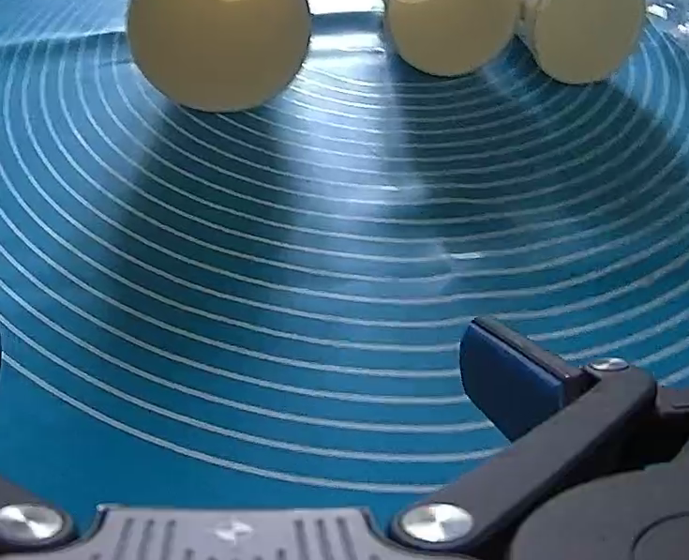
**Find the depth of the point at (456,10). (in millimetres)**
roughly 301mm

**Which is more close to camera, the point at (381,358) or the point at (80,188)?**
the point at (381,358)

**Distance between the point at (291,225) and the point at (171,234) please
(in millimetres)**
roughly 43mm

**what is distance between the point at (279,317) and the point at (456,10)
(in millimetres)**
roughly 171mm

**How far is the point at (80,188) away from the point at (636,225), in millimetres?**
roughly 217mm

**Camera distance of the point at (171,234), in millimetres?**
roughly 245mm

